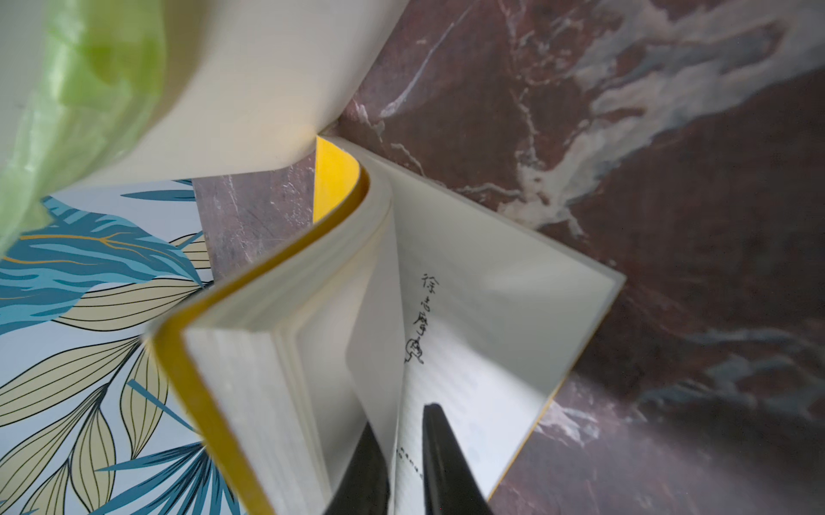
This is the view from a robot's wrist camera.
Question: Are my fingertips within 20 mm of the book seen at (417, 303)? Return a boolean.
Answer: False

